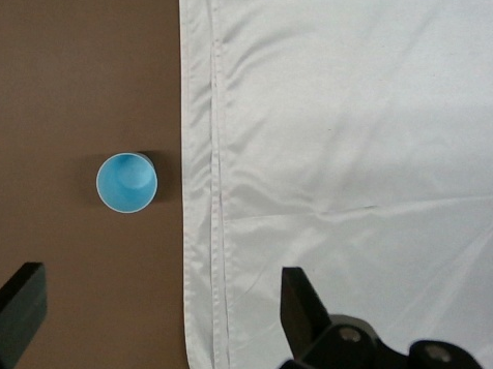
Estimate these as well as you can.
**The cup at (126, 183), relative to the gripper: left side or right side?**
Pretty sure it's left.

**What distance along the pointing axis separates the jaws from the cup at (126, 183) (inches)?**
16.6 in from the fingertips.

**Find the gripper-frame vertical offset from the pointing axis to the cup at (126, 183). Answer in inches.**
Move 1.9 in down.

